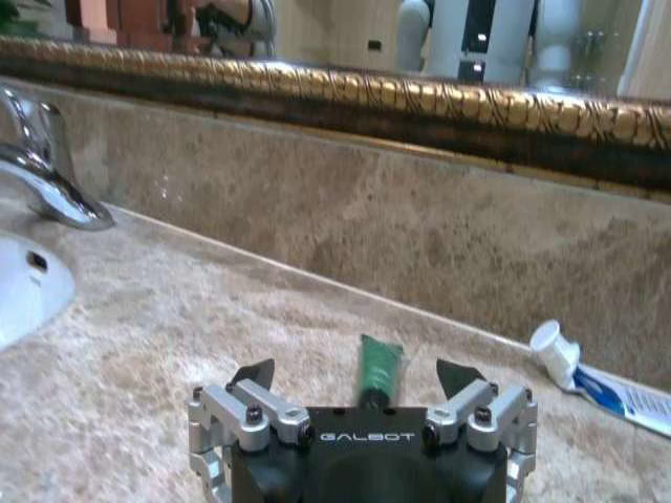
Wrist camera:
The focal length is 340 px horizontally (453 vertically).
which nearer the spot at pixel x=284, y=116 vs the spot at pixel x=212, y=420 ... The spot at pixel x=212, y=420
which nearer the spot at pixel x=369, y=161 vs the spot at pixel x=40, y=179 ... The spot at pixel x=369, y=161
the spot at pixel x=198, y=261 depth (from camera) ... 41.2 cm
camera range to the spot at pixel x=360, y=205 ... 37.9 cm
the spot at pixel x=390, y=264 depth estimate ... 37.7 cm
